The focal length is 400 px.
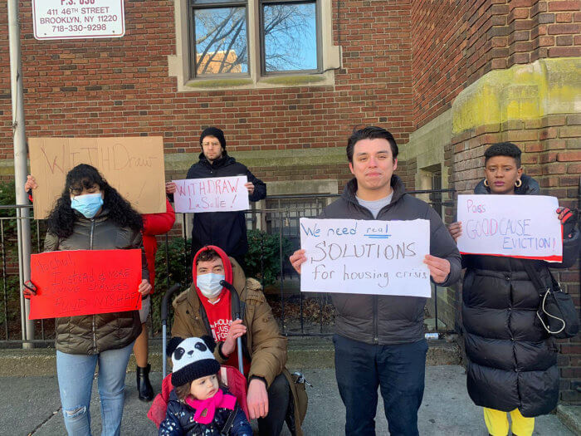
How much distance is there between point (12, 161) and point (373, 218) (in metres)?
6.18

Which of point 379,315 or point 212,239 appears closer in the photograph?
point 379,315

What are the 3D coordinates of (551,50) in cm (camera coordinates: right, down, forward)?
(198, -127, 301)

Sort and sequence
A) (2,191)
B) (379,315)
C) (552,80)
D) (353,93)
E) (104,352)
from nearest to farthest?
(379,315) → (104,352) → (552,80) → (2,191) → (353,93)

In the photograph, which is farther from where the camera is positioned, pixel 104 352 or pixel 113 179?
pixel 113 179

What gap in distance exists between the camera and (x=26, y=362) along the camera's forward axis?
389 centimetres

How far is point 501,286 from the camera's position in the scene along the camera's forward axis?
237cm

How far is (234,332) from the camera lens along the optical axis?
7.60 ft

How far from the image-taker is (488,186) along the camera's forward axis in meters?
2.50

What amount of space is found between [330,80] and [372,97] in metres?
0.68

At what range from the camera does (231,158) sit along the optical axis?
11.3 feet

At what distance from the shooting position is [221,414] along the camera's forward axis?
6.59ft

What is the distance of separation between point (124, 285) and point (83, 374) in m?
0.54

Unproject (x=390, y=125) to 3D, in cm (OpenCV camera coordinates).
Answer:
(152, -140, 605)

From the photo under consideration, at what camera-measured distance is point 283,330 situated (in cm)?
412

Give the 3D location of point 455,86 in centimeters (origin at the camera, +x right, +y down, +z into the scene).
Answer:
(178, -141, 429)

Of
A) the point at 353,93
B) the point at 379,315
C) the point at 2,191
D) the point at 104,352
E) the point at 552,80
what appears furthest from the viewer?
the point at 353,93

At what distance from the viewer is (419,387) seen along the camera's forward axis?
199 cm

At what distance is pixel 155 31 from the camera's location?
19.4ft

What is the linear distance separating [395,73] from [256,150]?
2.39 metres

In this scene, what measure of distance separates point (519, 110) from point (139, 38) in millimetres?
5263

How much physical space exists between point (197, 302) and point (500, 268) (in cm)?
187

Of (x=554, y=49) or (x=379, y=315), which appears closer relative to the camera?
(x=379, y=315)
